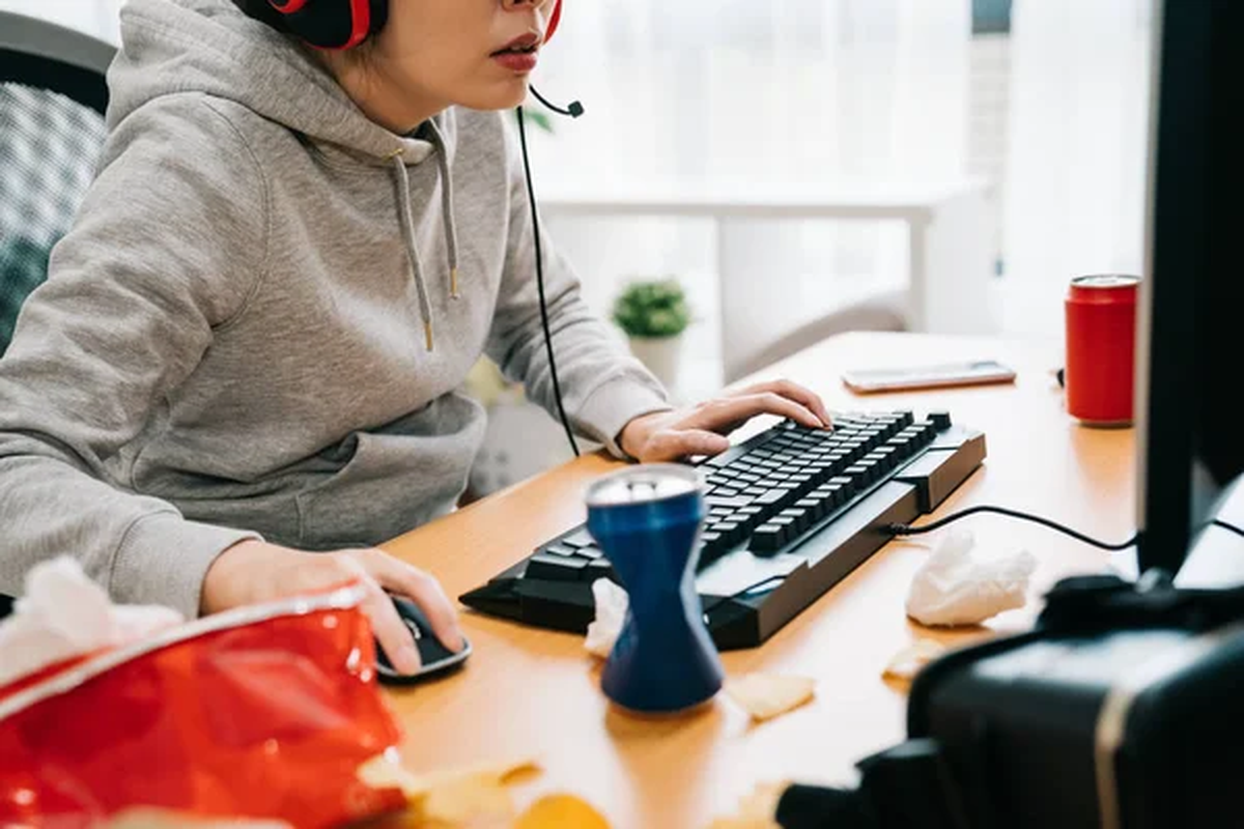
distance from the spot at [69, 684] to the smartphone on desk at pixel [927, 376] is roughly 3 ft
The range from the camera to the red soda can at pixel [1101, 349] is 5 ft.
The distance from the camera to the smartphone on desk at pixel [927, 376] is 6 ft.
